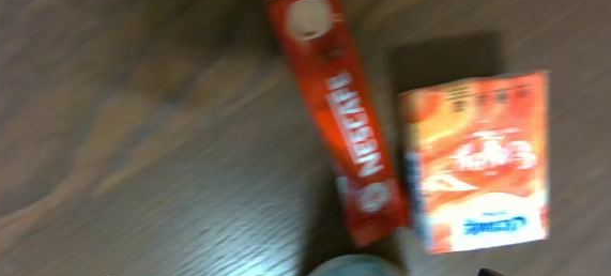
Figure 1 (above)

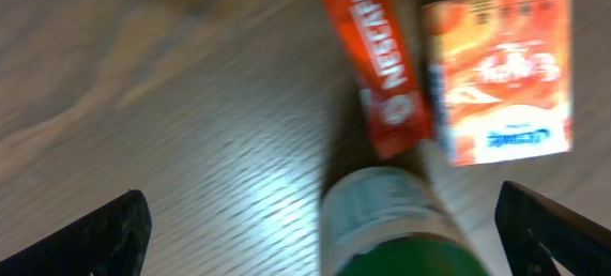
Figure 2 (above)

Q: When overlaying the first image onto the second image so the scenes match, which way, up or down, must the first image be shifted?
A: up
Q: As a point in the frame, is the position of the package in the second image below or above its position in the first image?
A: above
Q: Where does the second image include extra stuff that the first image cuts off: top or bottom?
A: bottom
